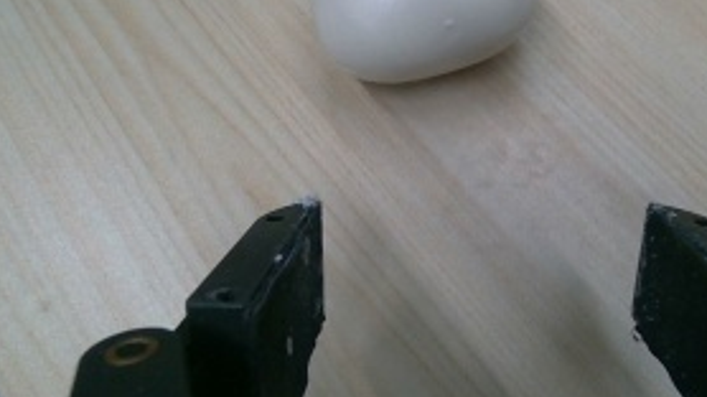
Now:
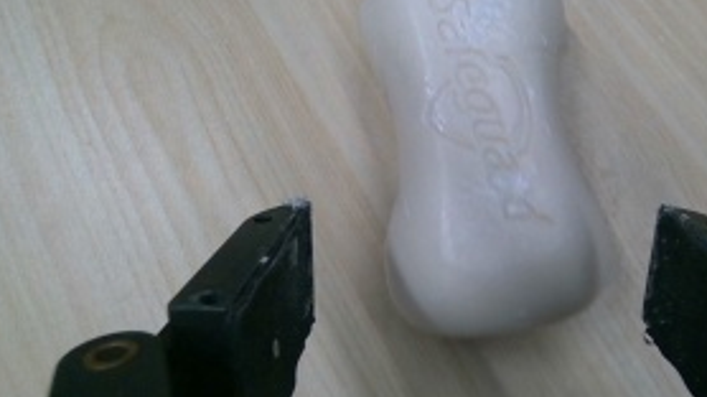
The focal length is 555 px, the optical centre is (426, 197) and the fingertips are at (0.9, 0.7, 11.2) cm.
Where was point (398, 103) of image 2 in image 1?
out of view
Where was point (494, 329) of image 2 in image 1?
[417, 56]
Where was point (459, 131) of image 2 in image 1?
out of view
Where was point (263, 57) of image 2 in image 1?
out of view
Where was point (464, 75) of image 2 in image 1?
out of view
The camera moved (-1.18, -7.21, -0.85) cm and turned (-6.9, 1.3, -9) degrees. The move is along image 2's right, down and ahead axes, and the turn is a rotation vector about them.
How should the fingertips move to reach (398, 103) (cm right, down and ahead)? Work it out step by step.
Match in image 1: out of view, so can't triangulate
Estimated depth ~ 12.6 cm
Right of the camera = (x - centre x) * depth / focal length = (398 - 426) * 12.6 / 555 = -0.6 cm
Down from the camera = (y - centre y) * depth / focal length = (103 - 197) * 12.6 / 555 = -2.1 cm
From the fingertips = (right, down, depth) - fingertips = (-0.6, -2.1, 12.6) - (0.9, 0.7, 11.2) = (-1.5, -2.8, 1.4) cm
Between the fingers? no
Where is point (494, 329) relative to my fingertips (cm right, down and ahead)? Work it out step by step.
Match in image 1: (417, 56)
Lens distortion: small
With the camera's turn undone = (417, 56) rotated by (6.9, -1.3, 9) degrees = (432, -18)
Shift in y = -18 - 329 = -347 px
Pixels from centre = -18 - 197 = -215 px
Depth = (focal length * move down - pixels from centre * move ahead) / shift = (555 * (-7.21) - (-215) * (-0.85)) / (-347) = (-4001.55 - 182.75) / (-347) = -4184.3 / (-347) = 12.1 cm
Right of the camera = (x - centre x) * depth / focal length = (494 - 426) * 12.1 / 555 = 1.5 cm
Down from the camera = (y - centre y) * depth / focal length = (329 - 197) * 12.1 / 555 = 2.9 cm
From the fingertips = (right, down, depth) - fingertips = (1.5, 2.9, 12.1) - (0.9, 0.7, 11.2) = (0.6, 2.2, 0.9) cm
Between the fingers? no
